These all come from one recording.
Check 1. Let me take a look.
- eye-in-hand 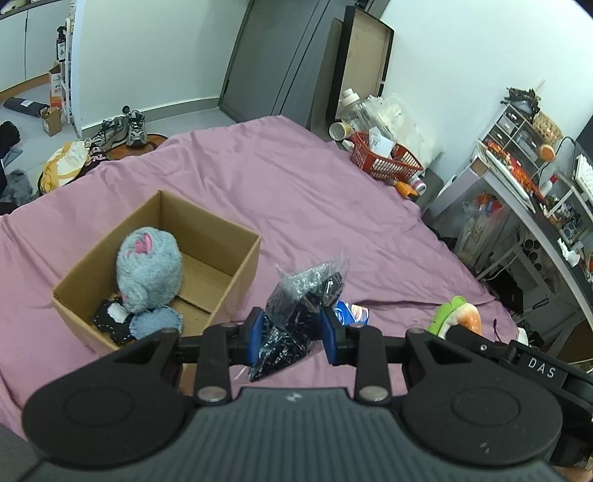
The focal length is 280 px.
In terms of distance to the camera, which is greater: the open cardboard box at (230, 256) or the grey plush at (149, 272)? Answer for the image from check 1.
The open cardboard box
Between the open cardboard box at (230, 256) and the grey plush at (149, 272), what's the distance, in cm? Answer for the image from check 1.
11.0 cm
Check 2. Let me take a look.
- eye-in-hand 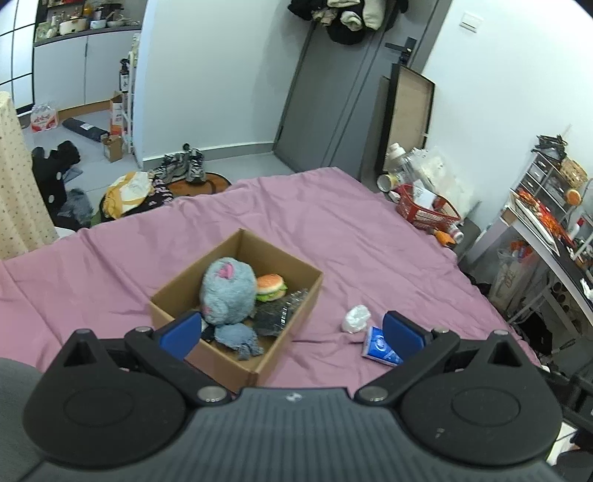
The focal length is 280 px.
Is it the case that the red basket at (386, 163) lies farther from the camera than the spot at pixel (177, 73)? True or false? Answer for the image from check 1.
False
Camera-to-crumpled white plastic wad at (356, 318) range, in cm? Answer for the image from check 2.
40.8 cm
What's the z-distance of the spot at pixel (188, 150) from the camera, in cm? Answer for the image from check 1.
49.3 cm
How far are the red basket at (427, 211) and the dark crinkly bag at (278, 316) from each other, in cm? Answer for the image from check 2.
55.4 cm
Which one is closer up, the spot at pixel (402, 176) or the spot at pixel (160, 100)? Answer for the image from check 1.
The spot at pixel (402, 176)
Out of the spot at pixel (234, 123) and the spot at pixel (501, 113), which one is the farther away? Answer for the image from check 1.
The spot at pixel (234, 123)
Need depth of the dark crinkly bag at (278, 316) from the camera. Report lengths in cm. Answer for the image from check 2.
36.3 cm
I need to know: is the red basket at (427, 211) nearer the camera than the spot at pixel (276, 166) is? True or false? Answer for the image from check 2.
True
